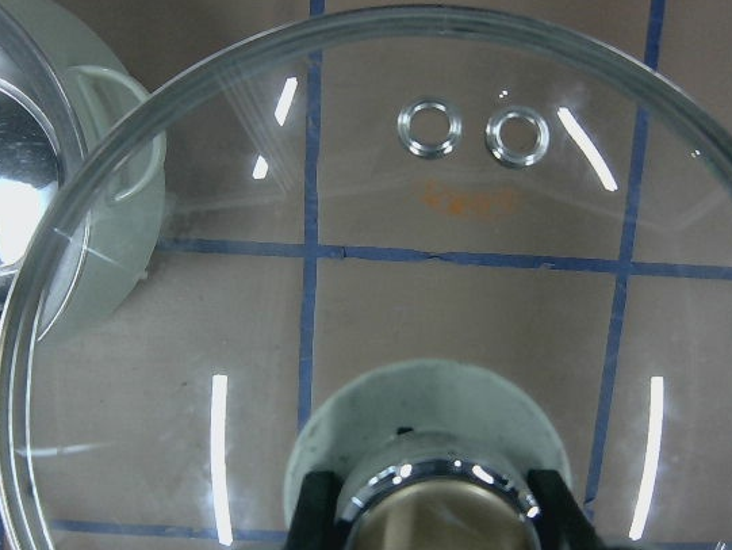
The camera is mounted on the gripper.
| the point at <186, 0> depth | 17.1 inches. |
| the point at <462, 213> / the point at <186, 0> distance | 9.6 inches. |
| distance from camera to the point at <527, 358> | 19.0 inches. |
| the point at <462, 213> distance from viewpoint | 18.2 inches. |
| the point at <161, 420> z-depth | 17.5 inches. |
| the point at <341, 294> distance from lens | 18.7 inches. |
